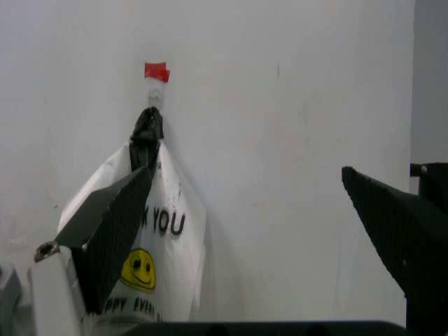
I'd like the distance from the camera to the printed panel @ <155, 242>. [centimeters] 44.1 centimetres
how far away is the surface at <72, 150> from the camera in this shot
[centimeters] 54.7 centimetres
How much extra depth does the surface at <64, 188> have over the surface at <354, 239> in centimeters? 11.1 centimetres
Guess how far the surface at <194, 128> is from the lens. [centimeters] 49.6 centimetres
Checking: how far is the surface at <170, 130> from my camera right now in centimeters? 50.1 centimetres
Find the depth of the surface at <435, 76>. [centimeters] 42.5 centimetres
